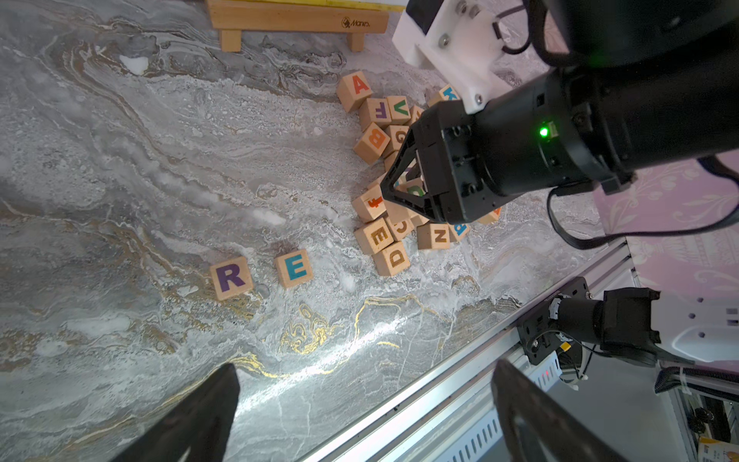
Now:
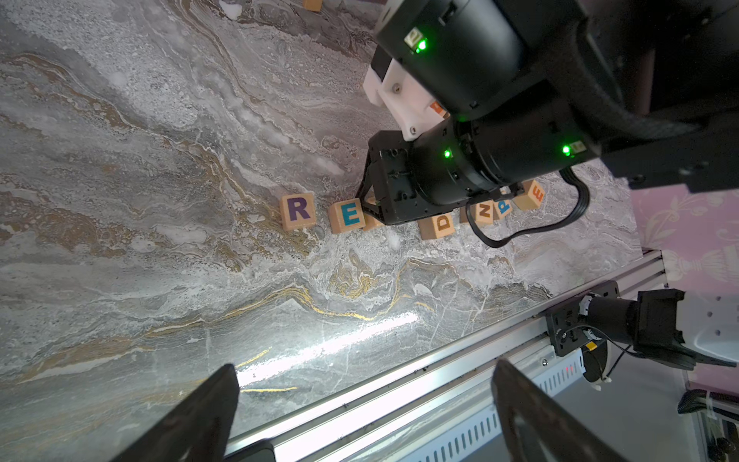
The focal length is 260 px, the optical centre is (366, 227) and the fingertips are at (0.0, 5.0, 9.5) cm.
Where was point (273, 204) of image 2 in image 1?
[206, 271]
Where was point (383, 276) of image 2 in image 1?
[339, 323]
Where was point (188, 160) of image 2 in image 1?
[99, 241]
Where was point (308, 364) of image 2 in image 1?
[264, 435]
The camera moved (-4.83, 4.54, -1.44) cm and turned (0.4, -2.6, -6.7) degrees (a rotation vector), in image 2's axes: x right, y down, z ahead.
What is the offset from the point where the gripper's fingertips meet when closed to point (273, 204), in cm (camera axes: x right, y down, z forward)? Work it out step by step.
Same point in image 1: (206, 271)
Lens distortion: small
Without the rotation = (206, 271) rotated by (-0.4, 2.6, 6.7) degrees = (218, 254)
Parallax in x = 218 − 273 = -55 px
Pixels from centre = 218 − 366 = -148 px
Depth = (focal length × move right − pixels from centre × move ahead) ÷ parallax = (260 × (-4.83) − (-148) × (-1.44)) ÷ (-55) = (-1255.8 − 213.12) ÷ (-55) = -1468.92 ÷ (-55) = 26.7 cm
Right of the camera ≈ -9.6 cm
Down from the camera ≈ -2.2 cm
Offset = (right, down, depth) − fingertips = (-9.6, -2.2, 26.7) − (0.0, 5.0, 9.5) = (-9.6, -7.2, 17.2) cm
Is that point where the fingertips would close? no
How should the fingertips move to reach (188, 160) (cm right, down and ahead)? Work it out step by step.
Same point in image 1: (99, 241)
Lens distortion: small
Without the rotation = (99, 241) rotated by (-0.4, 2.6, 6.7) degrees = (122, 213)
Parallax in x = 122 − 188 = -66 px
Pixels from centre = 122 − 366 = -244 px
Depth = (focal length × move right − pixels from centre × move ahead) ÷ parallax = (260 × (-4.83) − (-244) × (-1.44)) ÷ (-66) = (-1255.8 − 351.36) ÷ (-66) = -1607.16 ÷ (-66) = 24.4 cm
Right of the camera ≈ -16.8 cm
Down from the camera ≈ -5.9 cm
Offset = (right, down, depth) − fingertips = (-16.8, -5.9, 24.4) − (0.0, 5.0, 9.5) = (-16.8, -10.9, 14.9) cm
Is that point where the fingertips would close? no
